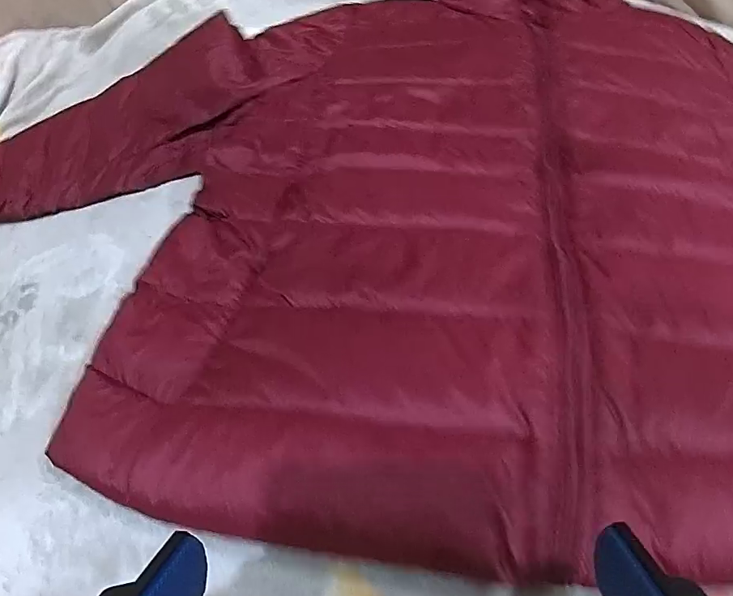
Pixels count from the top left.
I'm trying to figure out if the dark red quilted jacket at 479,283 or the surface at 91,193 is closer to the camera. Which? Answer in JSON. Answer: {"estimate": "dark red quilted jacket at 479,283"}
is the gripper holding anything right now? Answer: no, its fingers look open and empty
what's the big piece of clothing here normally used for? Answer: keeping warm in cold weather
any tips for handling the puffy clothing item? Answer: grip it gently, don't snag the fabric
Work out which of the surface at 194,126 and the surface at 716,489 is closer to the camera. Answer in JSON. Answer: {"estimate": "surface at 716,489"}
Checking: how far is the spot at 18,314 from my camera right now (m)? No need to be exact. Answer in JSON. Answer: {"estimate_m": 0.32}
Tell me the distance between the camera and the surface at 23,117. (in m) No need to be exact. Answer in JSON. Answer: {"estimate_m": 0.49}
